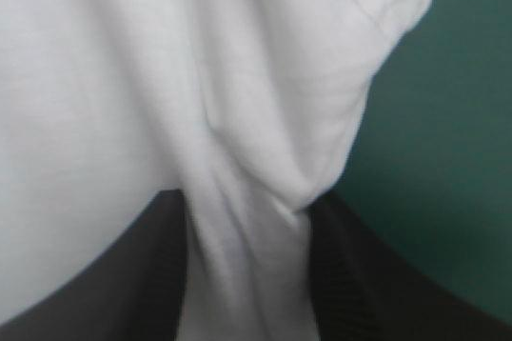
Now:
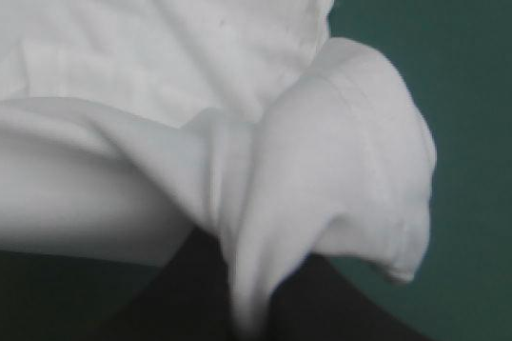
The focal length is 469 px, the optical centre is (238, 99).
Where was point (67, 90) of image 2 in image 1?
out of view
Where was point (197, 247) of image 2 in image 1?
on the gripper
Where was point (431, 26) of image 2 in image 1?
out of view
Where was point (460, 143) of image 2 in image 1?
out of view
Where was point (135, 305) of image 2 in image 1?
on the gripper
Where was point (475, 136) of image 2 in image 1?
out of view
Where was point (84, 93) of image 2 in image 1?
out of view
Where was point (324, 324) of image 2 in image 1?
on the gripper
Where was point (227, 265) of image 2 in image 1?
on the gripper
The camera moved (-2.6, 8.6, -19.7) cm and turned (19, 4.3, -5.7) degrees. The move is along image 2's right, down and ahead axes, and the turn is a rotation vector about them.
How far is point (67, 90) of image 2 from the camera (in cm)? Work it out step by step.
In image 1: out of view, so can't triangulate
Depth ≈ 28.2 cm
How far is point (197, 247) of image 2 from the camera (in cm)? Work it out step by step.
In image 1: it moves with the camera, so can't triangulate
Depth ≈ 8.9 cm
